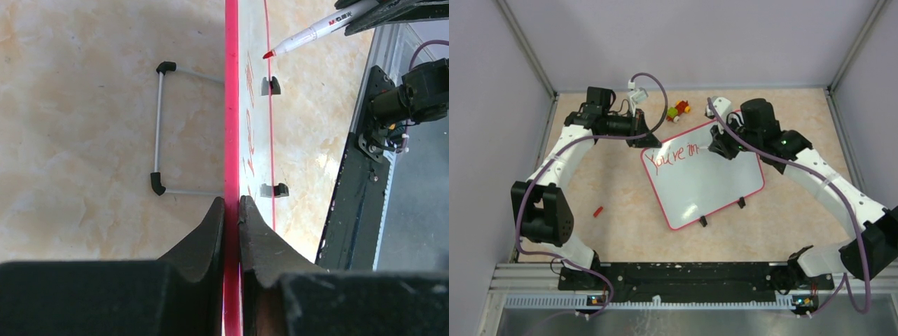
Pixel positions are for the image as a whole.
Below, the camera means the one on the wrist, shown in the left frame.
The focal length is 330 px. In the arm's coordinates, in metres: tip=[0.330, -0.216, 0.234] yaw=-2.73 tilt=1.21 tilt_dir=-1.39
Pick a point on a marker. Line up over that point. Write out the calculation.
Marker: at (320, 31)
Spot straight below the gripper: (121, 231)
Offset right in the picture ≈ 0.060 m
Offset up in the picture ≈ 0.113 m
Picture right, in the arm's axes = (cos(yaw), sin(yaw)) = (cos(-2.73), sin(-2.73)) = (-0.916, -0.400)
Picture up, in the arm's axes = (-sin(yaw), cos(yaw)) = (0.400, -0.916)
Move = offset right × picture right + offset up × picture up = 0.060 × (-0.916, -0.400) + 0.113 × (0.400, -0.916) = (-0.010, -0.128) m
New position = tip + move = (0.330, -0.216) + (-0.010, -0.128) = (0.320, -0.344) m
Distance to move = √((-0.010)² + (-0.128)²) = 0.128 m
Lined up before moving (within 0.02 m)? 0.128 ≥ 0.02, so no
